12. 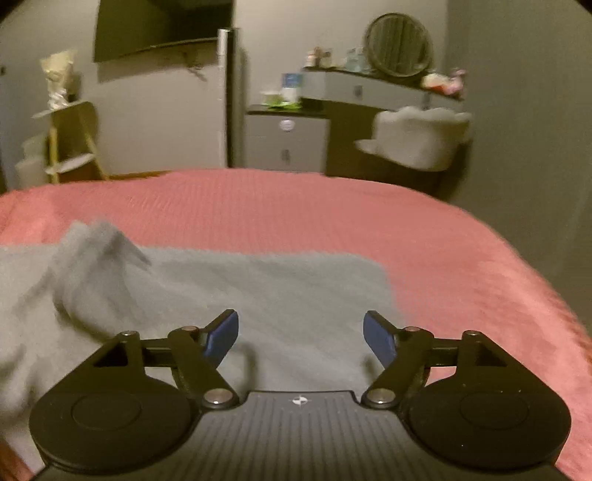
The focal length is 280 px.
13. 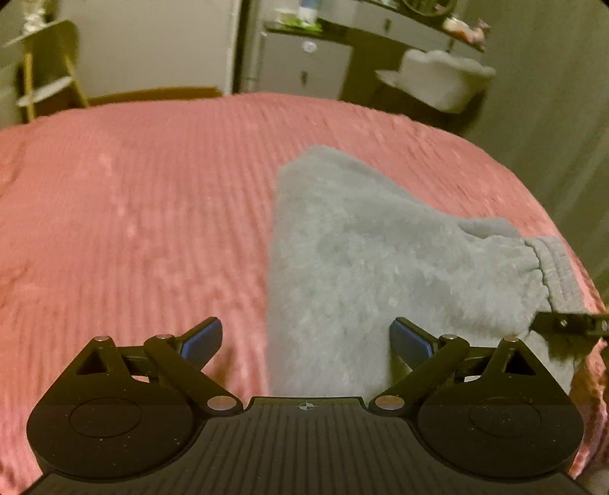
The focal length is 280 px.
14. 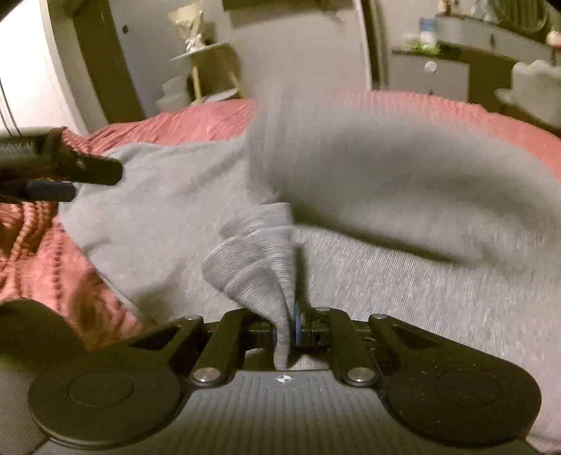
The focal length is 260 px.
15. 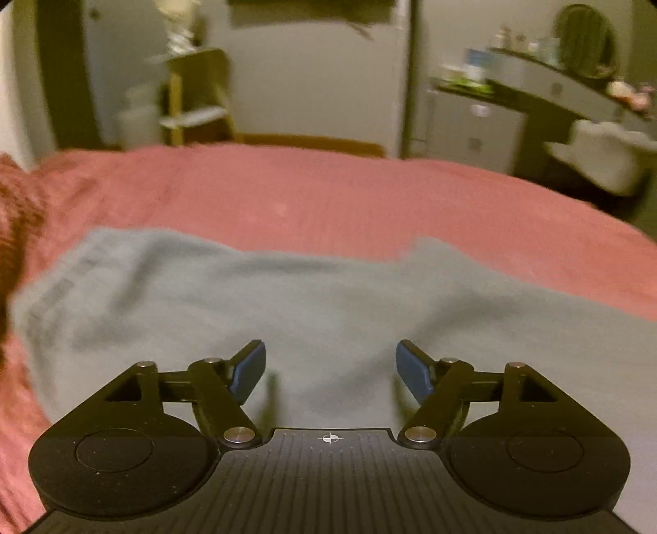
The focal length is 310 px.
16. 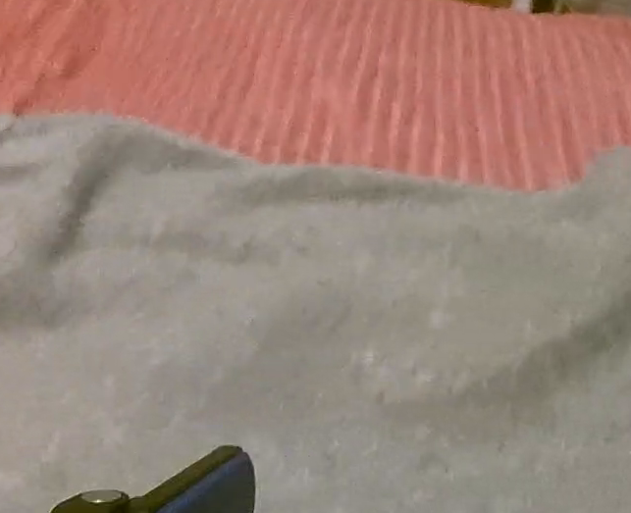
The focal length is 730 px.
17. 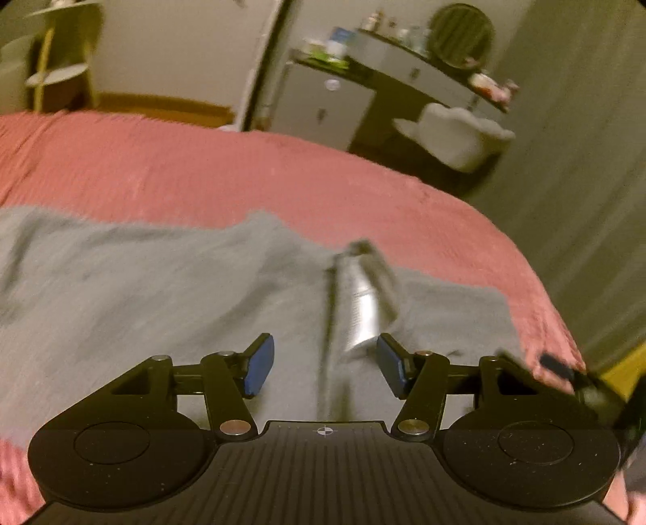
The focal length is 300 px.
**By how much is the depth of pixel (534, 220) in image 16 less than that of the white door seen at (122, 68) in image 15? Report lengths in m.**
1.21 m

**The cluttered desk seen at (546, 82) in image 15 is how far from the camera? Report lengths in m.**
approx. 0.91 m

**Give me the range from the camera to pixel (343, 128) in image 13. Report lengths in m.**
approx. 0.41 m

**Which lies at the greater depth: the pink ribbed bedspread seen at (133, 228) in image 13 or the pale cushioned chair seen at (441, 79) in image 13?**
the pale cushioned chair

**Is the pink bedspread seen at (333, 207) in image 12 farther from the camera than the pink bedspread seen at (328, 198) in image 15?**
yes

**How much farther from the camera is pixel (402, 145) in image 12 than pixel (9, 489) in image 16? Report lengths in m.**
1.00 m

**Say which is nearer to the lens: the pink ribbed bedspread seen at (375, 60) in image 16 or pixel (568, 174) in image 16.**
pixel (568, 174) in image 16

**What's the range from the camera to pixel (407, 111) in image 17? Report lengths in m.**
approx. 1.40 m

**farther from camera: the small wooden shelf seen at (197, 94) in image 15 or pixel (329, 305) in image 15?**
the small wooden shelf seen at (197, 94) in image 15

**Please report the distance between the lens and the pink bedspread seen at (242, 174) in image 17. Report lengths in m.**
approx. 0.39 m

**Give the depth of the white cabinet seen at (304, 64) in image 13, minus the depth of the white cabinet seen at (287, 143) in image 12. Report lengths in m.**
-0.26 m

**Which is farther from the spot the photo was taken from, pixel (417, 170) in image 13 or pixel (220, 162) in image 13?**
pixel (417, 170) in image 13

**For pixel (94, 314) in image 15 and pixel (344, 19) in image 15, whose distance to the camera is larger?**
pixel (344, 19) in image 15

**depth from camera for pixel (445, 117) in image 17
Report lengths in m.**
approx. 1.19 m

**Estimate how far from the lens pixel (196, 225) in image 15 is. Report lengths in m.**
approx. 0.34 m

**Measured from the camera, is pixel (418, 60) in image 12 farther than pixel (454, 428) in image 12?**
yes

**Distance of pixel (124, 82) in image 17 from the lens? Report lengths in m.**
approx. 1.24 m

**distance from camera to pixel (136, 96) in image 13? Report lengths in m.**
approx. 1.36 m

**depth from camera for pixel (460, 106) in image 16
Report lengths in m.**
approx. 0.42 m

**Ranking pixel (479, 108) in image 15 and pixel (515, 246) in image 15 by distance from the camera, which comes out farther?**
pixel (479, 108) in image 15

